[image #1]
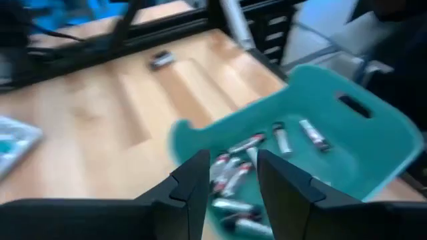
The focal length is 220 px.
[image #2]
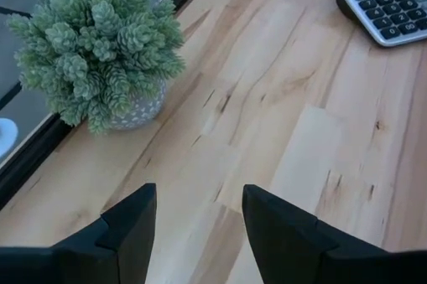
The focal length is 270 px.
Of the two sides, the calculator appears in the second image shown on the right.
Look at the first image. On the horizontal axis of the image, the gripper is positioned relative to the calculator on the right.
